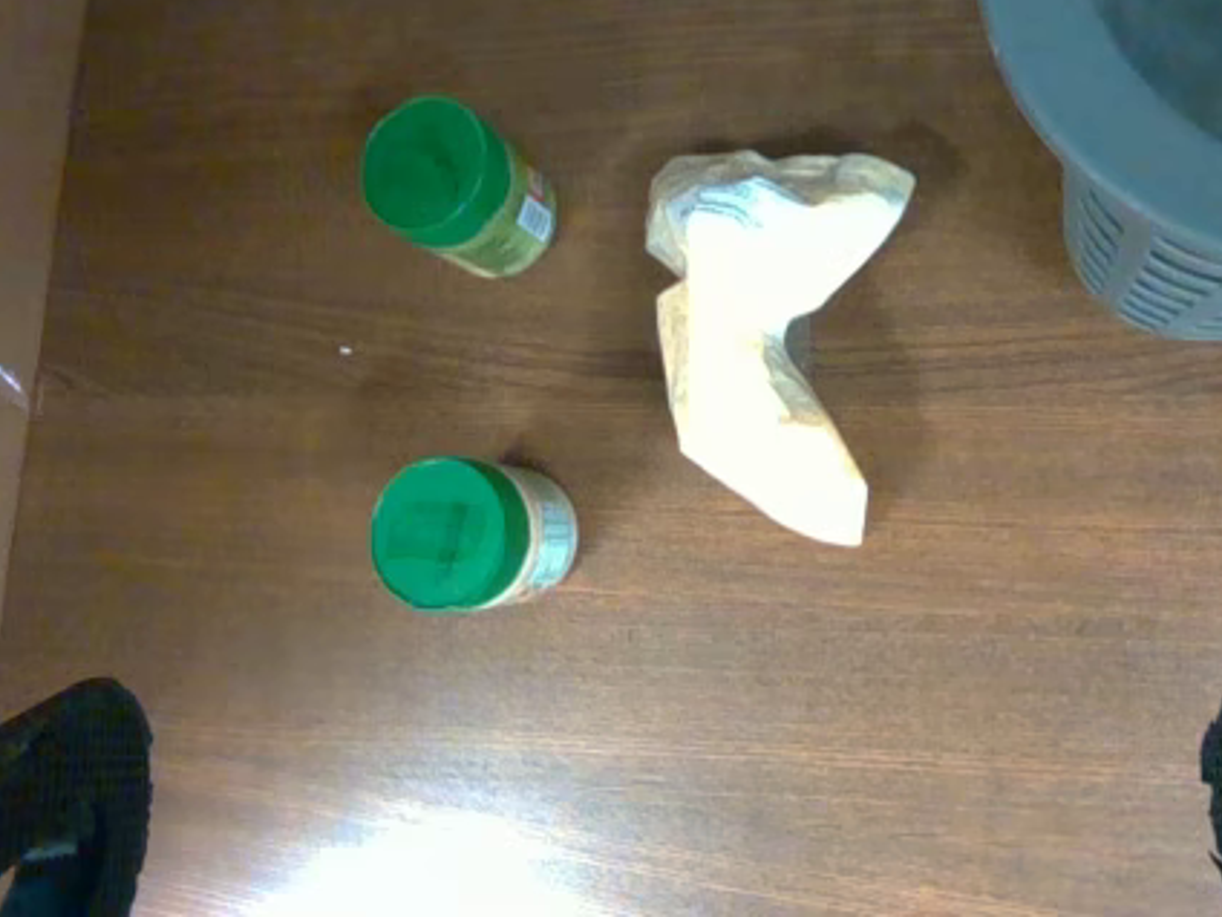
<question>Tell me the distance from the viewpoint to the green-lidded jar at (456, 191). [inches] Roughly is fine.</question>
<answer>17 inches</answer>
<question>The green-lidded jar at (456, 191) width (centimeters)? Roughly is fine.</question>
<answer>6 centimeters</answer>
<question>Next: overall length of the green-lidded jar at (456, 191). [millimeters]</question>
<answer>96 millimeters</answer>
